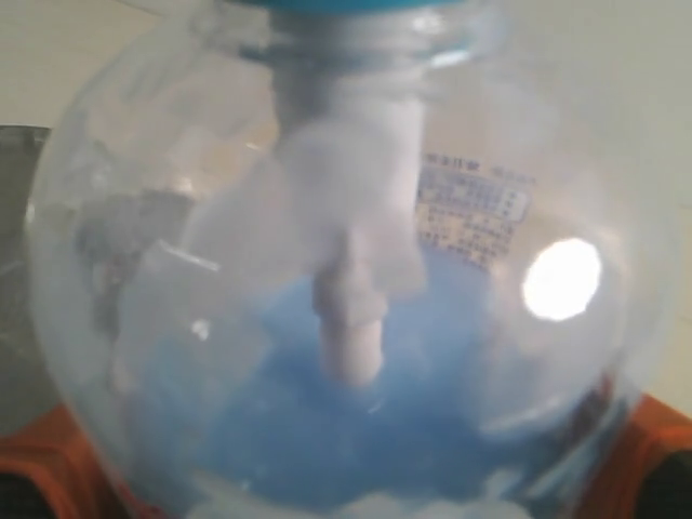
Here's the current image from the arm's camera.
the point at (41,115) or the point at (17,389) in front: the point at (17,389)
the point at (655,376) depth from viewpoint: 12.6 inches
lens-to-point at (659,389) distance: 12.3 inches
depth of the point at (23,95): 15.2 inches
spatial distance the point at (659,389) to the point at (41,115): 17.2 inches
